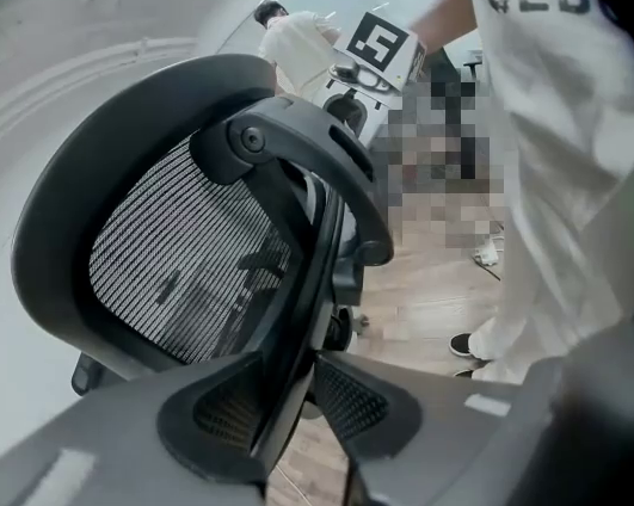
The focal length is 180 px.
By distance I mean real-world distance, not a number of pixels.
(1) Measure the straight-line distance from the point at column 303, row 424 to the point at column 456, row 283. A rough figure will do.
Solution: My estimate is 1.17 meters.
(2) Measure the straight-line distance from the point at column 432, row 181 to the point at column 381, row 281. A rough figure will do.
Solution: My estimate is 1.04 meters.
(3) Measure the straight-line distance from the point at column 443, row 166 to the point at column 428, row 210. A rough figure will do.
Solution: My estimate is 0.57 meters.
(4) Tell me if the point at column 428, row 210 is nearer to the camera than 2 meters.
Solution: yes
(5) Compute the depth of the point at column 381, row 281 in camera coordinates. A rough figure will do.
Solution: I'd say 1.18 meters.
